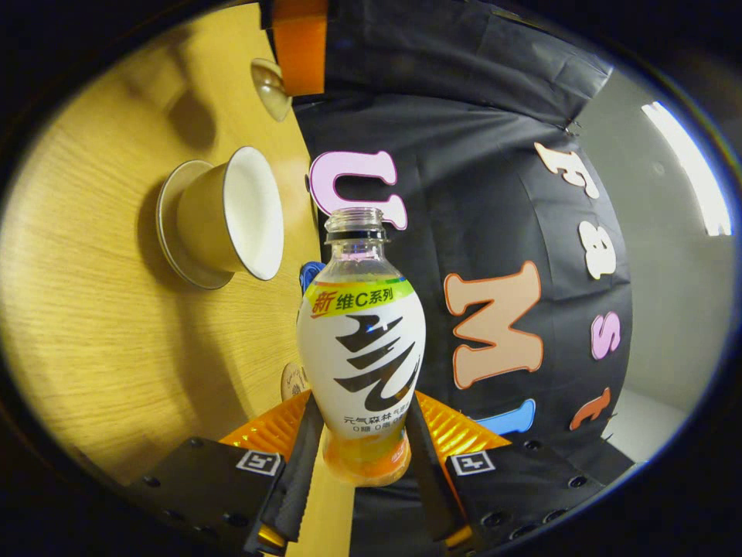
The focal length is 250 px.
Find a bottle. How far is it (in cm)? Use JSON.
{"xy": [359, 322], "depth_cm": 8.8}
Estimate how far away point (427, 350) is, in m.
0.633
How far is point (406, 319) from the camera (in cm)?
9.6
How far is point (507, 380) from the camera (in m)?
0.610
